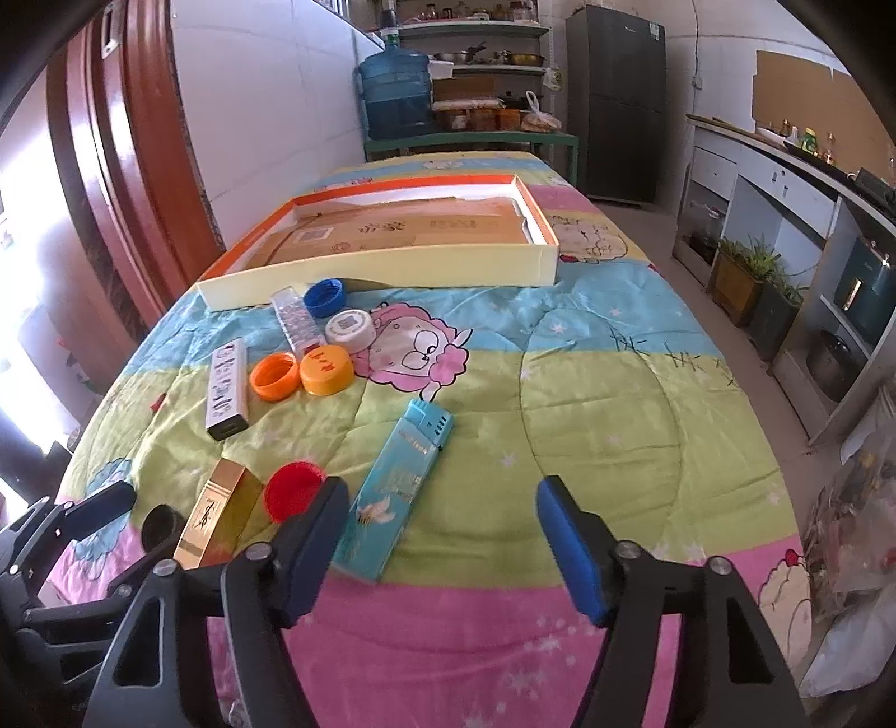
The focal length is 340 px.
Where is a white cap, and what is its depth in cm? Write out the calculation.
Pixel: (350, 331)
Endpoints: (329, 342), (373, 320)
Span in pixels = √((373 - 329)² + (342 - 320)²) = 49 px
Actual span ≈ 2.9 cm
Distance from the camera = focal length · actual span / span in pixels = 340 · 2.9 / 49 = 20.1 cm
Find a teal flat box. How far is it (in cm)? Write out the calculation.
Pixel: (398, 493)
Endpoints: (366, 478), (414, 500)
Span in pixels = √((414 - 366)² + (500 - 478)²) = 53 px
Actual span ≈ 2.1 cm
Distance from the camera = focal length · actual span / span in pixels = 340 · 2.1 / 53 = 13.5 cm
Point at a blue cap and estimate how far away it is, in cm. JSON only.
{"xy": [325, 297], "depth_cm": 23.8}
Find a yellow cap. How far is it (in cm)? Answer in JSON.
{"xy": [326, 368], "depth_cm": 17.6}
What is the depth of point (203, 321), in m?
0.25
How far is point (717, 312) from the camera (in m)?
1.05
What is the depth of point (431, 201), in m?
0.38
